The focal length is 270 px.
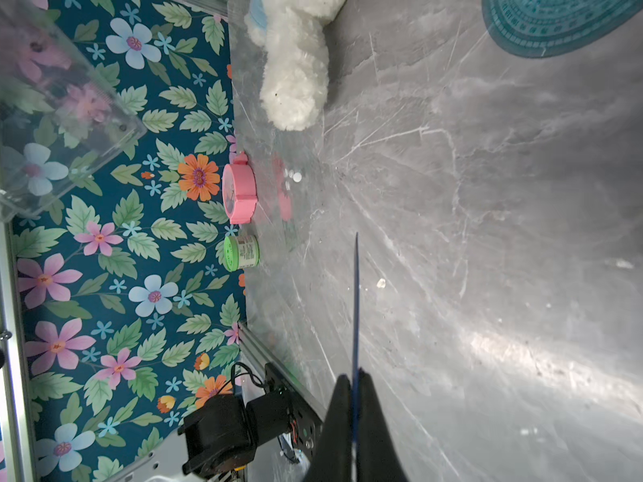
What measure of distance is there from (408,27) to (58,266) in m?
0.718

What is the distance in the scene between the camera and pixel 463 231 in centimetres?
19.0

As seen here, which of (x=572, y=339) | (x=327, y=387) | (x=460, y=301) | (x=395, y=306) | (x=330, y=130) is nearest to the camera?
(x=572, y=339)

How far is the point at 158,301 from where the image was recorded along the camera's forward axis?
671mm

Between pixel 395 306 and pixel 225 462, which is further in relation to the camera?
pixel 225 462

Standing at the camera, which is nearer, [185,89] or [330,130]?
[330,130]

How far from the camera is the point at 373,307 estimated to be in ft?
0.927

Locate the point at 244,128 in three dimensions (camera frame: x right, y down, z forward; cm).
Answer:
(-16.0, -22.6, 59.2)

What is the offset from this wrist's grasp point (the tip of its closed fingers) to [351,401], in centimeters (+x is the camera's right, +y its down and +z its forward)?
(-0.1, -0.4, -1.5)

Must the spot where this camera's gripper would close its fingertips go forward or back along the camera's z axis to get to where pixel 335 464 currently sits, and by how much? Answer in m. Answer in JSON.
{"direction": "back", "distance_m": 0.036}

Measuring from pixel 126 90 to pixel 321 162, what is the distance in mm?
529

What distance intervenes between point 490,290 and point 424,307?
6.0 cm

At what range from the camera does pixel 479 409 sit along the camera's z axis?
0.624 ft

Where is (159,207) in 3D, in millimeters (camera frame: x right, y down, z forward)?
(-367, -73, 658)

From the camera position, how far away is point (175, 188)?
0.671m

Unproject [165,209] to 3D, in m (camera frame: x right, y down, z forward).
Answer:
(-0.358, -0.069, 0.664)

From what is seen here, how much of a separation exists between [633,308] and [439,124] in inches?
6.02

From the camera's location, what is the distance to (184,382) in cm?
71.1

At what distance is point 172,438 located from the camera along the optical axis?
0.393 meters

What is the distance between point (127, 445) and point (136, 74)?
0.760 m

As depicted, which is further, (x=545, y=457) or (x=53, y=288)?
(x=53, y=288)

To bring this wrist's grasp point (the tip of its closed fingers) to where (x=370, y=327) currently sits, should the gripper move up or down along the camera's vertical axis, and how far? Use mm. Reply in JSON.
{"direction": "down", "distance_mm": 37}

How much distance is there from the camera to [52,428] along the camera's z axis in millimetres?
591

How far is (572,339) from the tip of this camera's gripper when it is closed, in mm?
138

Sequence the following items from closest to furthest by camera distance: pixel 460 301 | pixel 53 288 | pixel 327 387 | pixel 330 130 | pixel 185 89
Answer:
1. pixel 460 301
2. pixel 330 130
3. pixel 327 387
4. pixel 53 288
5. pixel 185 89

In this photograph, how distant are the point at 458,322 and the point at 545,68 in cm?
16.3

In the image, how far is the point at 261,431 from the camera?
1.406 ft
